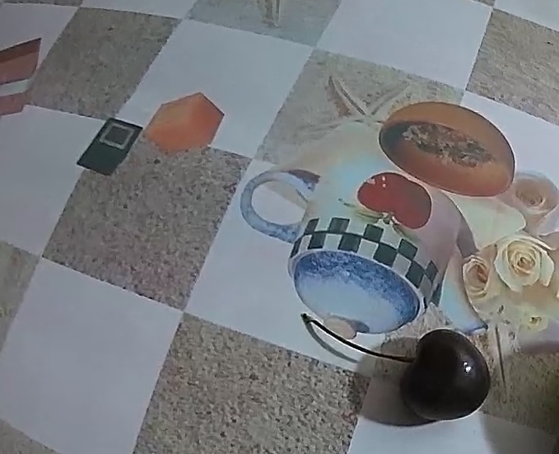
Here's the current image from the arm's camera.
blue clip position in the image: not found
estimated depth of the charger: no charger in this image
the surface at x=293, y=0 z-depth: 22.4 cm
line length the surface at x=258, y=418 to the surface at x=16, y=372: 9.4 cm
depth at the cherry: 13.3 cm
